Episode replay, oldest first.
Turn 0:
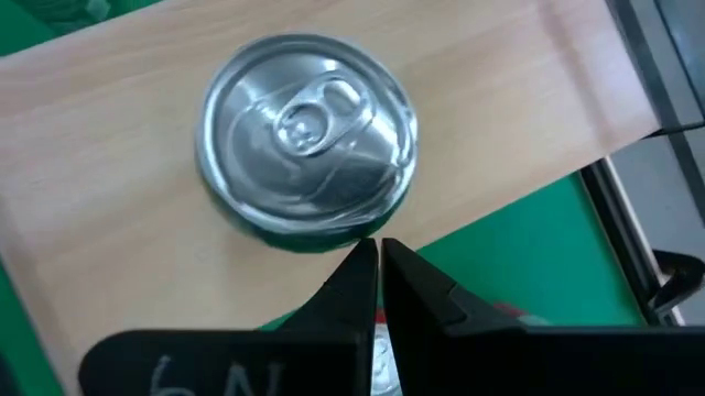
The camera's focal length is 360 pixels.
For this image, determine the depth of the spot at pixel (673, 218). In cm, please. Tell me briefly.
Around 134.6 cm.
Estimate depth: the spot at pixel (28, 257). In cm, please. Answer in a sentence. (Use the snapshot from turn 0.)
The spot at pixel (28, 257) sits about 20.1 cm away.
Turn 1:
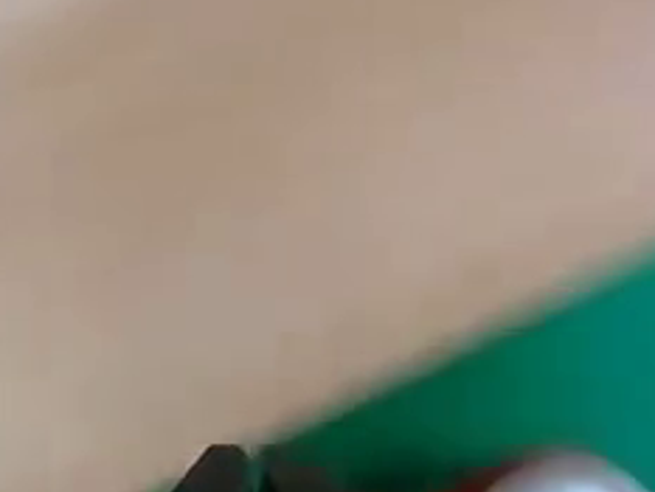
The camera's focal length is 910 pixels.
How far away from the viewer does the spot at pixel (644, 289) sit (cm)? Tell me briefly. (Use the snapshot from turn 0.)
Approximately 38.9 cm.
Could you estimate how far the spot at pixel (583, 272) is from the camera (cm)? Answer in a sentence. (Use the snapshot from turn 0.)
It's about 39.5 cm away.
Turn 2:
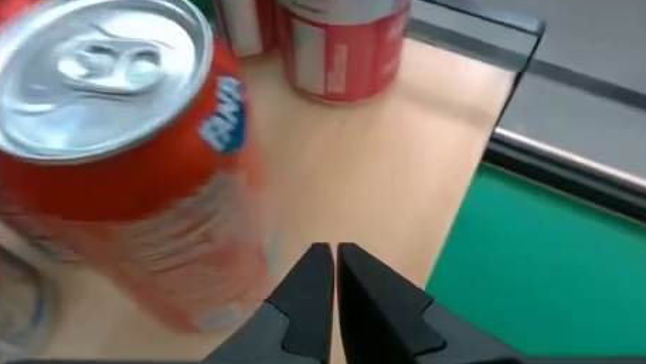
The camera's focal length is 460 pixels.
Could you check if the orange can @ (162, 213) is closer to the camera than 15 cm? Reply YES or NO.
YES
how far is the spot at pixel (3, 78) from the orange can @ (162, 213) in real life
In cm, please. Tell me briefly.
Somewhere around 4.7 cm.
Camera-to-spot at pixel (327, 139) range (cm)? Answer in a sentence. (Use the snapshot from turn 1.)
The depth is 20.5 cm.
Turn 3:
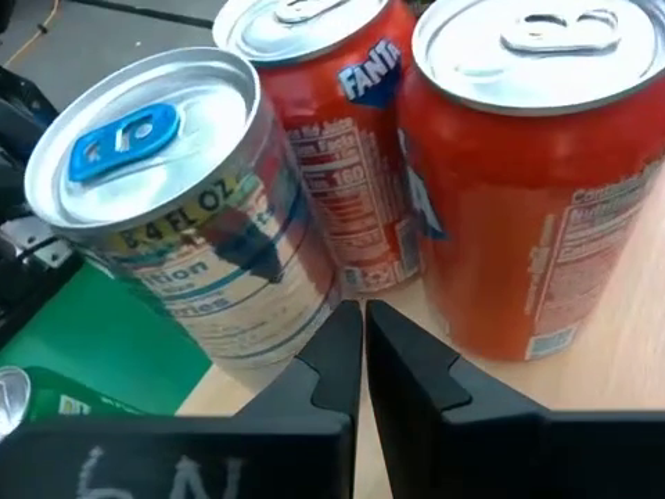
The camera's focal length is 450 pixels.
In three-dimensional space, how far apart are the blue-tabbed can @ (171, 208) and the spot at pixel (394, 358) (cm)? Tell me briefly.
4.8 cm or so.
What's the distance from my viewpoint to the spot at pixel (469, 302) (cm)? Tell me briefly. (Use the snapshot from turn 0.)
Close to 6.6 cm.
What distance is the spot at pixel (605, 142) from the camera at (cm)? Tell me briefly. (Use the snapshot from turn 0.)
24.5 cm or so.
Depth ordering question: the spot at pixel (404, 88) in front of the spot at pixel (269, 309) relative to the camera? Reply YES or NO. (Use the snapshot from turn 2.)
NO
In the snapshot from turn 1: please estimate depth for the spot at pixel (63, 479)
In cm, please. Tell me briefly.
Around 17.8 cm.
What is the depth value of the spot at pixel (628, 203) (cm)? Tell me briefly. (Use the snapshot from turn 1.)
Looks like 21.4 cm.
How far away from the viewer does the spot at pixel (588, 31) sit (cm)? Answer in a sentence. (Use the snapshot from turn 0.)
I'd estimate 24.6 cm.
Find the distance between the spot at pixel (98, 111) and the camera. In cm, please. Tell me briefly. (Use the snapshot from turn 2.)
Roughly 9.4 cm.
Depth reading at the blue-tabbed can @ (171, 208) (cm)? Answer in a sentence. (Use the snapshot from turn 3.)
It's 8.2 cm away.
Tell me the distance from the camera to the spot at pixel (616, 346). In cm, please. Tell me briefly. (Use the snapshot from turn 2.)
Approximately 33.2 cm.
